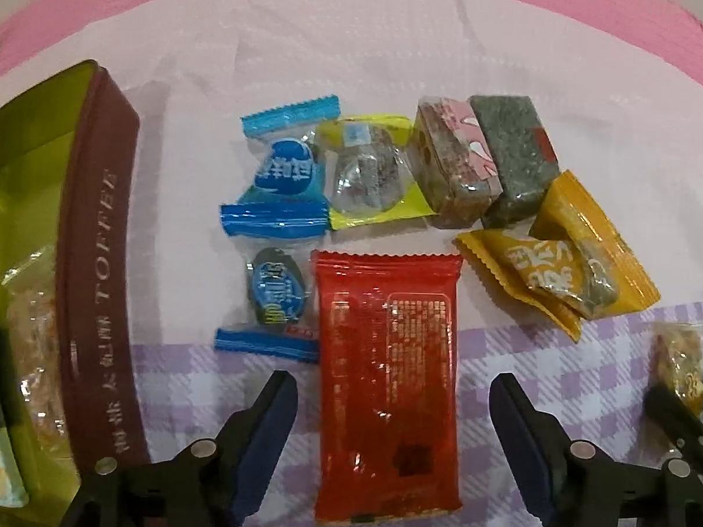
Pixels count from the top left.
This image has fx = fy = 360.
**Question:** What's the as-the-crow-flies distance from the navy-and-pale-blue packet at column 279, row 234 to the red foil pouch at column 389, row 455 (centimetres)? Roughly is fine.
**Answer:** 9

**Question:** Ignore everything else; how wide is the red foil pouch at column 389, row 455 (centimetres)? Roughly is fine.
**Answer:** 5

